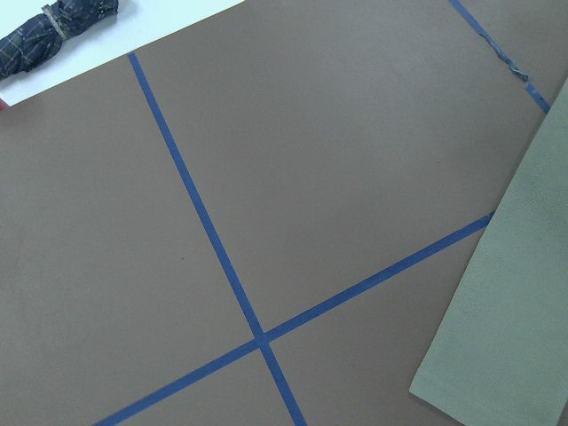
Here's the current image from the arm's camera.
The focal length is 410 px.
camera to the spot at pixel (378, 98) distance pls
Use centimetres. About 49.2 cm.
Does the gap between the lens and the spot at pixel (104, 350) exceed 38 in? Nope.
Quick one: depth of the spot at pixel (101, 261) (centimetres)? About 44.8 cm.
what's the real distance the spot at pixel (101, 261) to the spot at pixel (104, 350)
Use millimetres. About 93 mm.
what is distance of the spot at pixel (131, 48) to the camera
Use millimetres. About 662 mm.
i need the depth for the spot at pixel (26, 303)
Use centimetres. About 43.9 cm.
